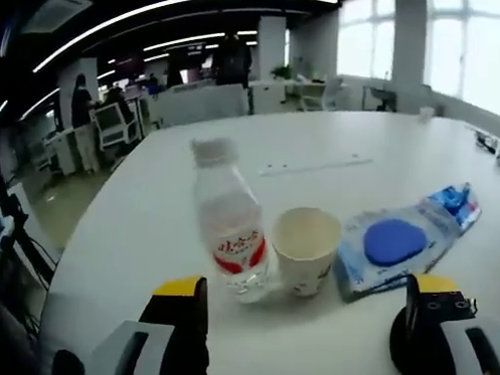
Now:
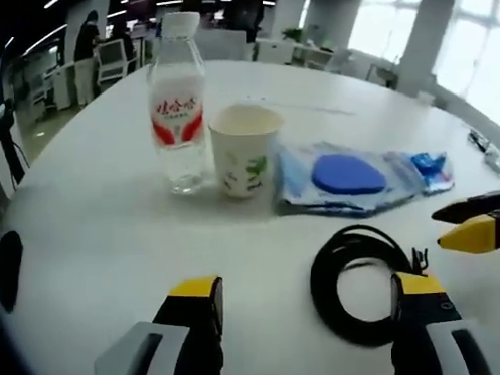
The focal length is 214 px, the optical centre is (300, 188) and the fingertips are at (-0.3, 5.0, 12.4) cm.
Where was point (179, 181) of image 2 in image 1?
[242, 286]
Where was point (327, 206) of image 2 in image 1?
[387, 283]
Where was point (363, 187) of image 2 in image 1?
[410, 251]
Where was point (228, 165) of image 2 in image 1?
[299, 279]
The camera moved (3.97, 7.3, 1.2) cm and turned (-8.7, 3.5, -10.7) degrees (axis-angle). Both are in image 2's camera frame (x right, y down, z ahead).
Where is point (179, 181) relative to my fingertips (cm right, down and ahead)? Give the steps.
In image 1: (242, 286)
Lens distortion: too large to triangulate
Depth by eye: about 19.1 cm
Right of the camera: about -12.2 cm
Down from the camera: about -0.7 cm
Offset = (right, down, depth) - fingertips = (-12.2, -0.7, 19.1) - (-0.3, 5.0, 12.4) = (-11.9, -5.7, 6.7) cm
Between the fingers? no
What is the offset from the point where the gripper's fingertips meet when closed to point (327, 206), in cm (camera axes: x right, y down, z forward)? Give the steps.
In image 1: (387, 283)
Lens distortion: too large to triangulate
Depth by eye: about 22.8 cm
Right of the camera = (x - centre x) * depth / focal length = (327 - 300) * 22.8 / 214 = 2.9 cm
Down from the camera = (y - centre y) * depth / focal length = (206 - 188) * 22.8 / 214 = 1.9 cm
Offset = (right, down, depth) - fingertips = (2.9, 1.9, 22.8) - (-0.3, 5.0, 12.4) = (3.2, -3.1, 10.4) cm
Between the fingers? no
